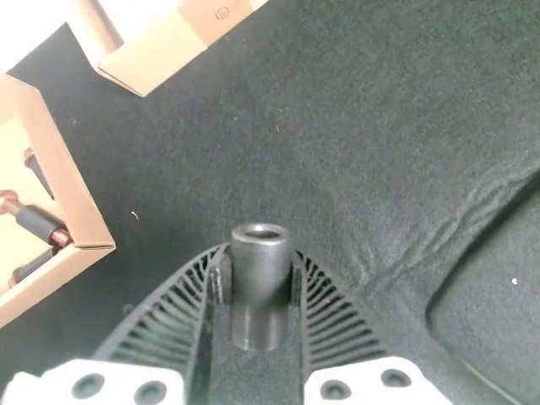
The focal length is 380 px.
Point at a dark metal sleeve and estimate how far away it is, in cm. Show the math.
Pixel: (261, 249)
Edges: (232, 287), (290, 287)
Span in pixels = 290 - 232 = 58 px
Actual span ~ 1.8 cm
Distance from the camera = focal length * actual span / span in pixels = 380 * 1.8 / 58 = 11.8 cm
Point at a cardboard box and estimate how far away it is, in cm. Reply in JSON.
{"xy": [27, 124], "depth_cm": 26.7}
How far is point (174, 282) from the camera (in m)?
0.106
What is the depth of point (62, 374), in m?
0.073
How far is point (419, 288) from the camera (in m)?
0.228
